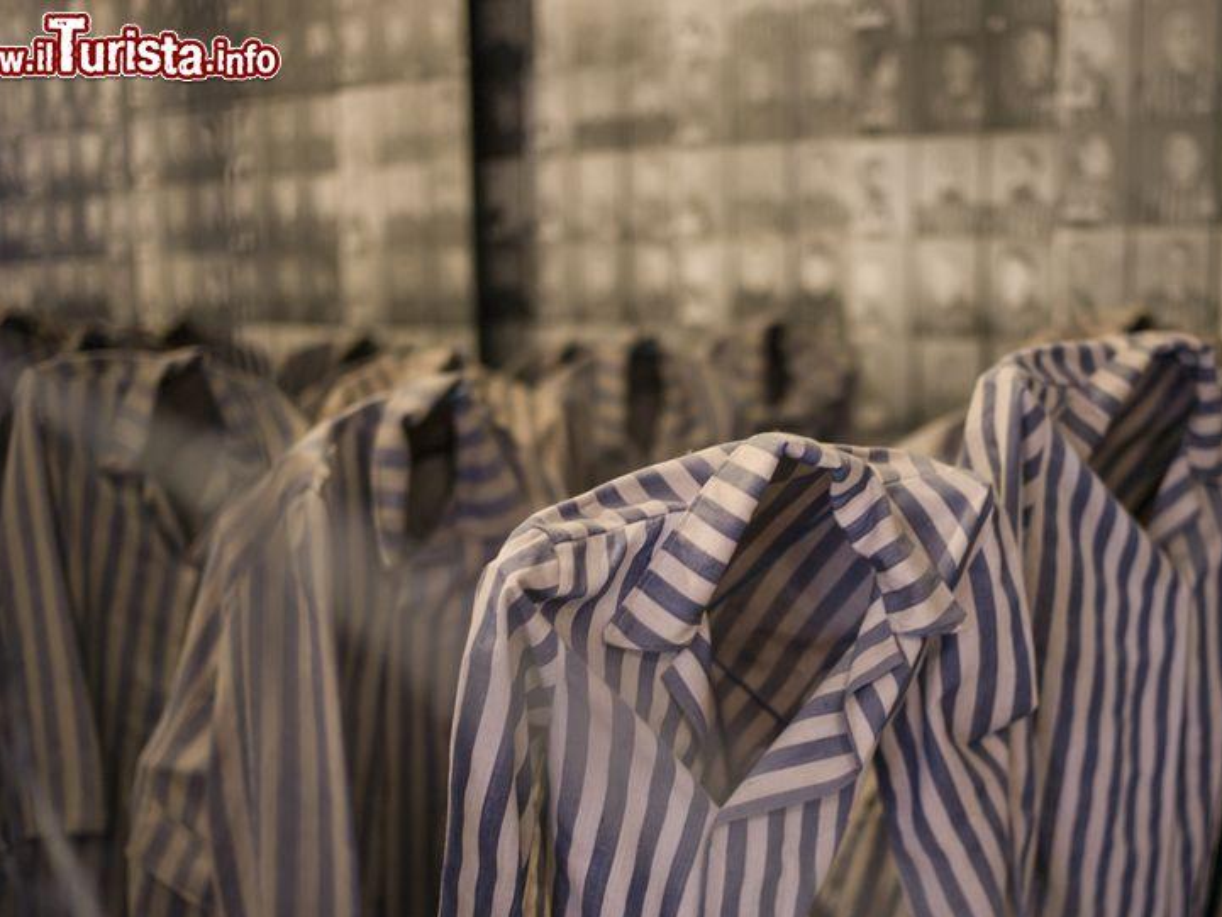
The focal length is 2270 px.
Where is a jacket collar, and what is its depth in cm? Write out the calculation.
Pixel: (729, 519)
Opposite edges: (644, 566), (963, 546)
Size in the image = sqrt((963 - 644)**2 + (566 - 546)**2) = 320 px
Physical size ~ 25.1 cm
Distance = focal length * physical size / size in the image = 2270 * 25.1 / 320 = 178.1 cm
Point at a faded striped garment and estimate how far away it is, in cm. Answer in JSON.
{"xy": [85, 677], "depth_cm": 230.8}
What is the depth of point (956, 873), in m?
1.948
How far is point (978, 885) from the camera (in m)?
1.954
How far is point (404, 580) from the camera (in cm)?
224.0
